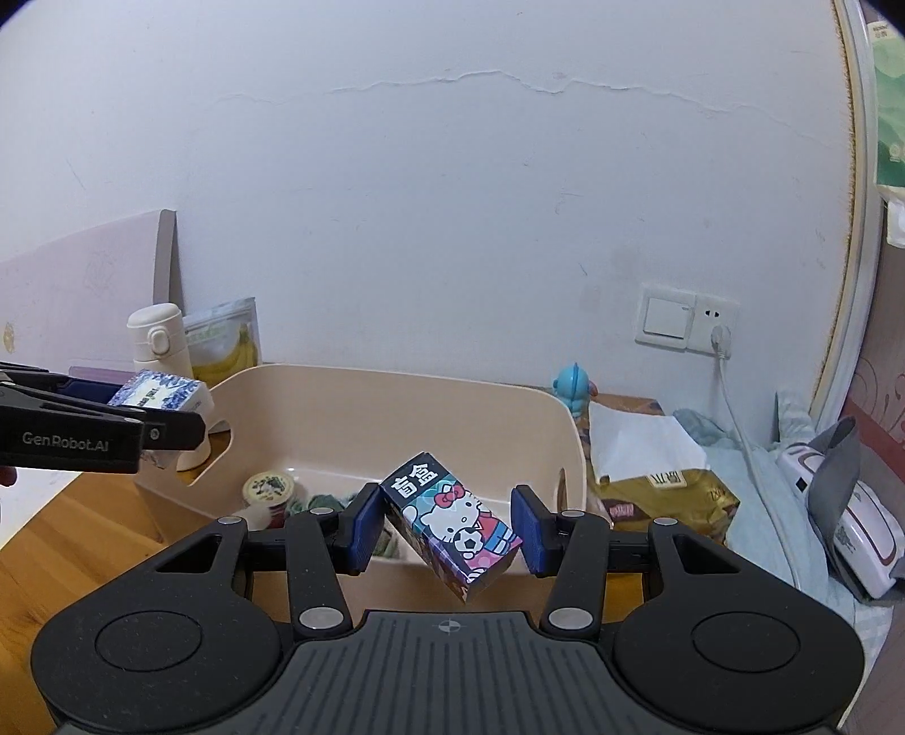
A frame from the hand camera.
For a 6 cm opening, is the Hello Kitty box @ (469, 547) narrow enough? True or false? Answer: true
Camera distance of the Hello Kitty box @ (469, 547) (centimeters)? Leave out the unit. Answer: 12
